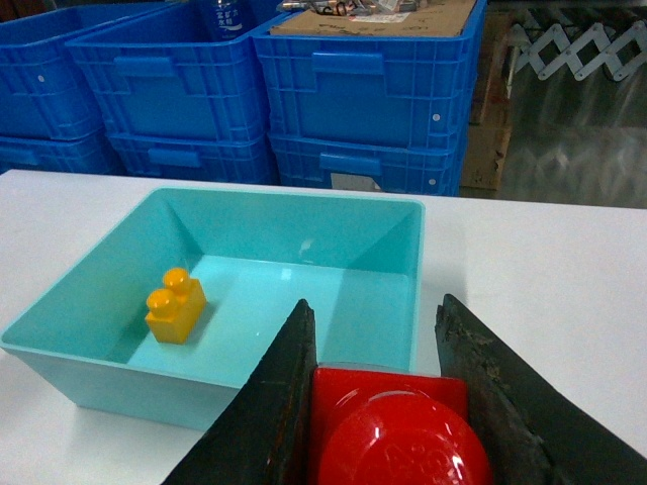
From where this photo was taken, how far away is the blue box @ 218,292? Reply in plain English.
The blue box @ 218,292 appears at a camera distance of 0.476 metres.

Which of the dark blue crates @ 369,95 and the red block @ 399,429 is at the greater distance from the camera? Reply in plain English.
Ranking the dark blue crates @ 369,95 and the red block @ 399,429 by depth, the farther comes out as the dark blue crates.

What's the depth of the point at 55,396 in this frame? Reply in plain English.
The range from the camera to the point at 55,396 is 0.393 metres.

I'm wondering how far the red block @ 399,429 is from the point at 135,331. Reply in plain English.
Between the point at 135,331 and the red block @ 399,429, the distance is 0.434 metres.

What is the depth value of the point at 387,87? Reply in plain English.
The point at 387,87 has a depth from the camera of 0.578 metres.

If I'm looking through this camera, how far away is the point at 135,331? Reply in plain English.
Along the camera's viewing axis, the point at 135,331 is 0.437 metres out.

